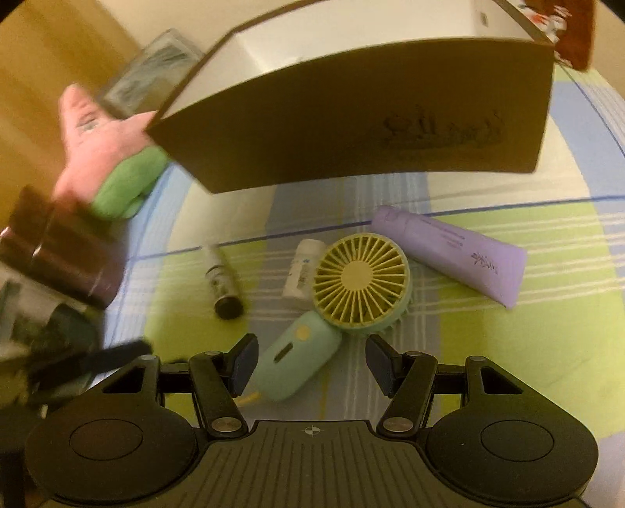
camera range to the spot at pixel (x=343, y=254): 18.8cm
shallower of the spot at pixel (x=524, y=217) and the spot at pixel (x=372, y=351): The spot at pixel (x=372, y=351)
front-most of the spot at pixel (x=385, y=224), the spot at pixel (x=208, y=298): The spot at pixel (x=385, y=224)
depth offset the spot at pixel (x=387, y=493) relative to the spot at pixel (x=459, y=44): -7.0cm
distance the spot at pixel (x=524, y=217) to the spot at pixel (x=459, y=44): 13.1cm
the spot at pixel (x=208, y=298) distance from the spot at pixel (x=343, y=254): 14.4cm
